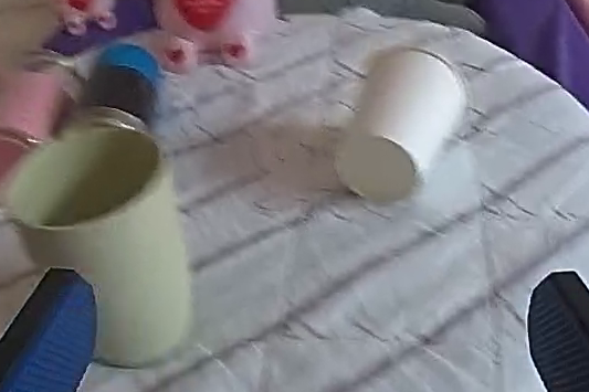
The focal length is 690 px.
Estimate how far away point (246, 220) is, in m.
0.42
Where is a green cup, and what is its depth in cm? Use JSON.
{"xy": [85, 172], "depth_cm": 31.9}
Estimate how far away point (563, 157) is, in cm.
43.5
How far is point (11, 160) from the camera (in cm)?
44.0
